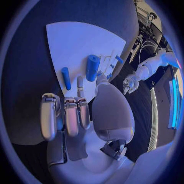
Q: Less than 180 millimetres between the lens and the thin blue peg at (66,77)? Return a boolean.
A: True
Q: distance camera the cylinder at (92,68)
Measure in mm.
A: About 124 millimetres
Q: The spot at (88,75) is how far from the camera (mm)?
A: About 148 millimetres
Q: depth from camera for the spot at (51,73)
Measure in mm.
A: About 85 millimetres
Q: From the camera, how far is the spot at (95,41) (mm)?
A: About 109 millimetres
